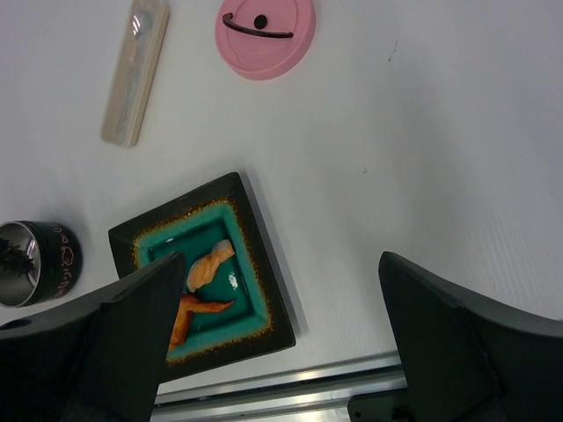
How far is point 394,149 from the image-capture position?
0.357 meters

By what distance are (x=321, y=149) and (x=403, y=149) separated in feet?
0.284

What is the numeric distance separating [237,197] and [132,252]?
169 mm

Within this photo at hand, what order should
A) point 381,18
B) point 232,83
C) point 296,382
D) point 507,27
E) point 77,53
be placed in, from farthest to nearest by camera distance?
point 77,53 → point 232,83 → point 296,382 → point 381,18 → point 507,27

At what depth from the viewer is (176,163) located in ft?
1.476

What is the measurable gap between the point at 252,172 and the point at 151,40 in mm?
232

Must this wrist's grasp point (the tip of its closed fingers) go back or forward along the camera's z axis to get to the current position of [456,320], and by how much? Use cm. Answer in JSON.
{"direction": "back", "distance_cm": 6.6}

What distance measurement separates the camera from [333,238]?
375 mm

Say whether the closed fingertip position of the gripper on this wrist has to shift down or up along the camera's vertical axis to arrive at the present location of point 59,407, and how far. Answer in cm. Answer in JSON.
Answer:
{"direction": "down", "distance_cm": 2.0}

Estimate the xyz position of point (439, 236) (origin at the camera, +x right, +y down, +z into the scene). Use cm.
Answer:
(15.2, 2.2, 33.9)

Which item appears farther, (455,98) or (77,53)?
(77,53)

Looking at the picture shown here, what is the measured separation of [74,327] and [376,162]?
0.332 meters

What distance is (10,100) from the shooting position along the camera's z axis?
1.870 feet

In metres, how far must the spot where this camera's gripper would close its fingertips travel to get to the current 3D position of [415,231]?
0.238

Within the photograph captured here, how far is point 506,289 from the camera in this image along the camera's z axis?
318 millimetres

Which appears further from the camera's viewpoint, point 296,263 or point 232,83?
point 232,83

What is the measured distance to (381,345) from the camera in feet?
1.165

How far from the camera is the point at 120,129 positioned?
46.8 cm

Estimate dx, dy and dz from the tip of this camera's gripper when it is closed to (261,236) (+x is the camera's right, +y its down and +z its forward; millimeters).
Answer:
(-26, 5, 255)

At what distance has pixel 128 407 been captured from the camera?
96 mm

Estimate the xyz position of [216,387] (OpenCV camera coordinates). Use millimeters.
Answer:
(-84, 213, 423)

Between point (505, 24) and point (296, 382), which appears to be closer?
point (505, 24)

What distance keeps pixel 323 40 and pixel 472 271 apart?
0.292m

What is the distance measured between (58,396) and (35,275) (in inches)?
22.12

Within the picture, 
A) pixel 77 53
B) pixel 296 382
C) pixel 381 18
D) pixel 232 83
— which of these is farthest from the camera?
pixel 77 53

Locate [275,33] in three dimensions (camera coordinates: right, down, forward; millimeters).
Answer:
(-10, -198, 375)

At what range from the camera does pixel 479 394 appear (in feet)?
0.242
